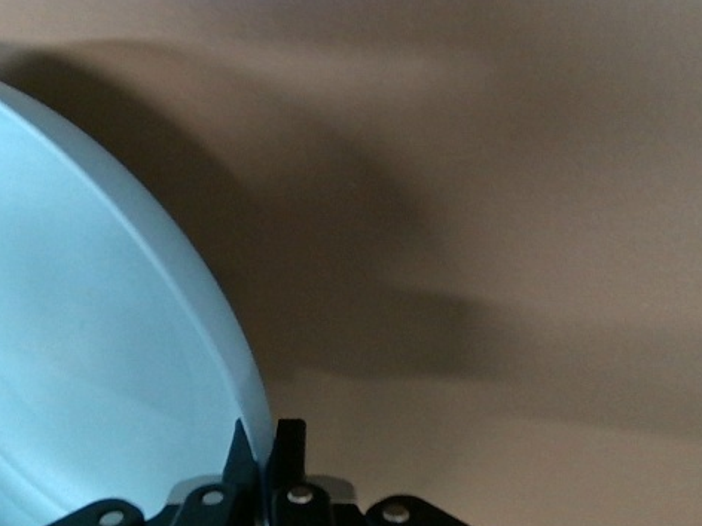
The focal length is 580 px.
Prompt: Could you estimate how far the spot at <79, 137> is from the camera?
Response: The camera is 5.2 inches from the spot at <79, 137>.

Prompt: How far back from the lens is the spot at <658, 395>?
Response: I'd estimate 6.5 inches.

Prompt: From the camera, how far is the spot at <414, 366>?
Response: Approximately 7.2 inches.

